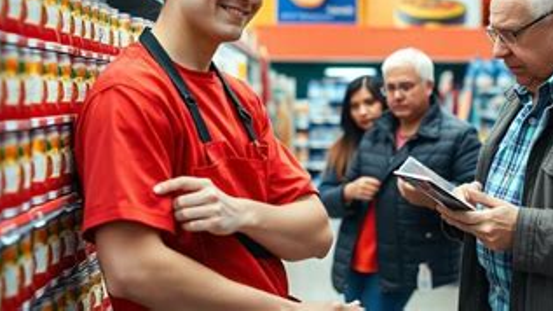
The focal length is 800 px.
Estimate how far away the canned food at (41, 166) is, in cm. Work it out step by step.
Opposite edges: (39, 128), (40, 194)
Real size ~ 15.4 cm
Apparent size = sqrt((40 - 39)**2 + (194 - 128)**2) = 66 px
Depth = focal length * real size / apparent size = 800 * 15.4 / 66 = 186.7 cm
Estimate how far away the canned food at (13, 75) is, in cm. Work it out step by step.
Opposite edges: (12, 43), (13, 117)
Real size ~ 15.8 cm
Apparent size = sqrt((13 - 12)**2 + (117 - 43)**2) = 74 px
Depth = focal length * real size / apparent size = 800 * 15.8 / 74 = 170.8 cm
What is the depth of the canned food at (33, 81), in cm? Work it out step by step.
Opposite edges: (34, 48), (34, 115)
Real size ~ 15.2 cm
Apparent size = 115 - 48 = 67 px
Depth = focal length * real size / apparent size = 800 * 15.2 / 67 = 181.5 cm
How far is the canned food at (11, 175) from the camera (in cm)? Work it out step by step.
Opposite edges: (12, 132), (11, 207)
Real size ~ 16.1 cm
Apparent size = sqrt((12 - 11)**2 + (207 - 132)**2) = 75 px
Depth = focal length * real size / apparent size = 800 * 16.1 / 75 = 171.7 cm
